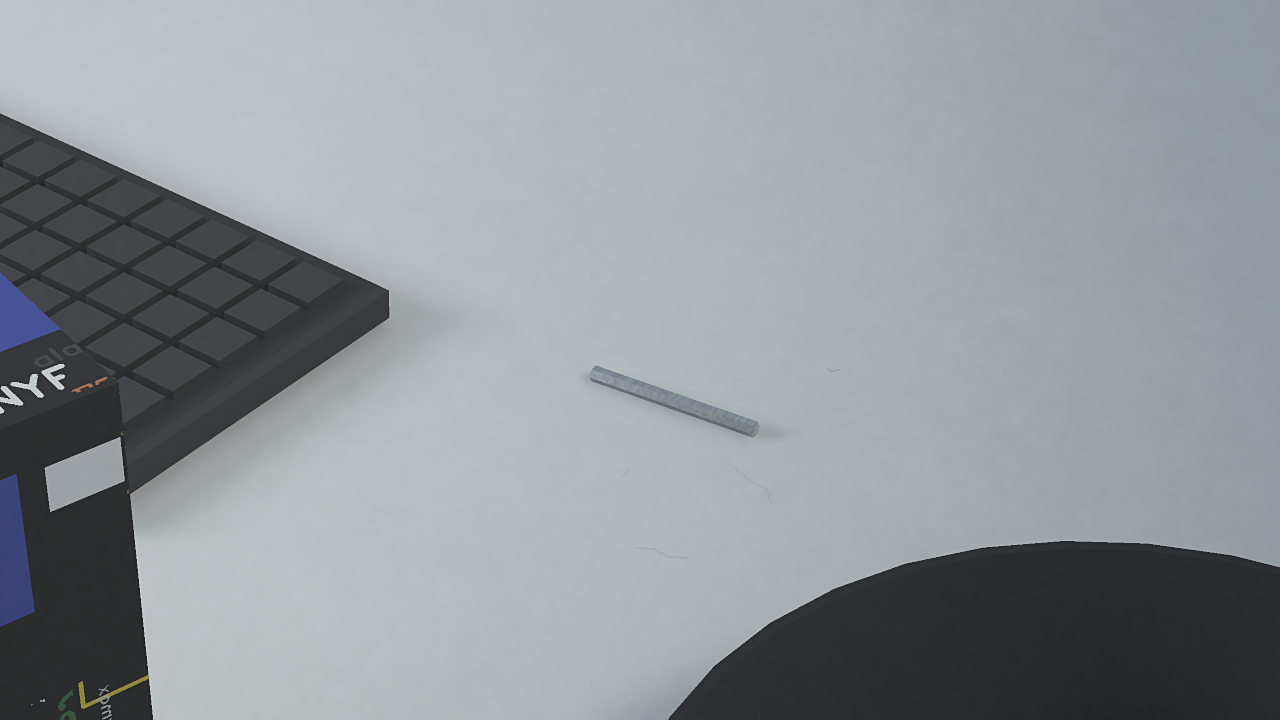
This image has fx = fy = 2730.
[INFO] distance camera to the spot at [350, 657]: 70.7cm
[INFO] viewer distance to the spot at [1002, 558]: 67.8cm
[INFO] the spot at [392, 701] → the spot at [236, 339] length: 14.6cm
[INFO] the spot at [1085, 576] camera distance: 68.1cm
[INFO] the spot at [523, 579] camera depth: 73.5cm
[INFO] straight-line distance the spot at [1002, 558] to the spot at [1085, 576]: 2.2cm
